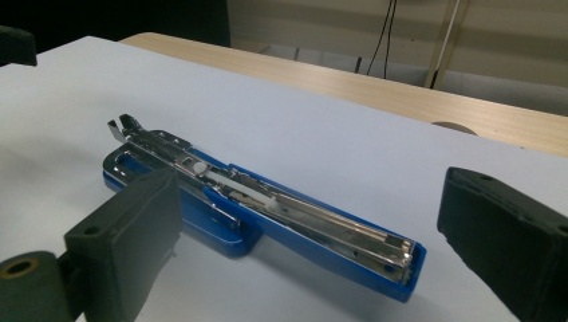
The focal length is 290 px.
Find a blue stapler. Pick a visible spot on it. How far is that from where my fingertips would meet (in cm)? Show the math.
Where the fingertips would meet: at (306, 177), depth ≈ 11.2 cm
Blue stapler: at (239, 207), depth ≈ 15.1 cm
Forward = object depth - fingertip depth = 15.1 - 11.2 = 3.9 cm
Right of the fingertips ≈ -3.2 cm
Down from the fingertips ≈ 1.8 cm
Distance = sqrt(forward^2 + right^2 + down^2) = sqrt(3.9^2 + (-3.2)^2 + 1.8^2) = 5.4 cm
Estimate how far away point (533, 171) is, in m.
0.200
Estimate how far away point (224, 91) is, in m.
0.308
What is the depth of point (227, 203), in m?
0.155
